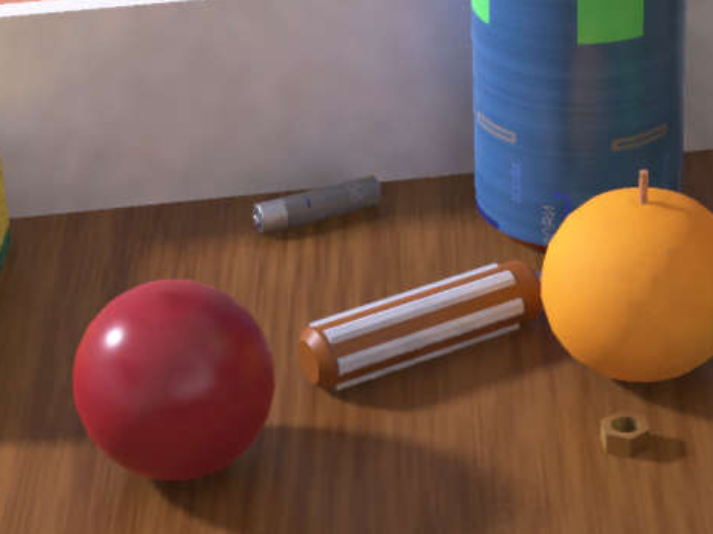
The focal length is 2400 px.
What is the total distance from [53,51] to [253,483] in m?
0.191

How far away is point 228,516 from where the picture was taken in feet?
2.201

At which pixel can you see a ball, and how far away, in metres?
(173, 379), 0.652 metres

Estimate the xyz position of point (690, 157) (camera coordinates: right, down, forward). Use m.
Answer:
(0.119, -0.039, 0.848)

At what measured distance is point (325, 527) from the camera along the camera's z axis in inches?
26.16

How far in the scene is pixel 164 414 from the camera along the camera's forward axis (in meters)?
0.654

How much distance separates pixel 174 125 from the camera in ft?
2.691

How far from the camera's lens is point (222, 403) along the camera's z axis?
65.7cm

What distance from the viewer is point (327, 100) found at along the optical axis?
82.3 centimetres

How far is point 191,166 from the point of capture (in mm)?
829

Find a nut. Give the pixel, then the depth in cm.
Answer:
(624, 434), 68.5 cm

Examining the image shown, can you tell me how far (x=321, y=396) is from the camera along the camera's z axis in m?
0.723

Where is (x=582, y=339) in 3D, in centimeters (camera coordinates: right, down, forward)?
(6.6, 2.1, 70.1)

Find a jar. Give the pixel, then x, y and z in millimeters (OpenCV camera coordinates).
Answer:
(576,31), at (68, -73, 744)
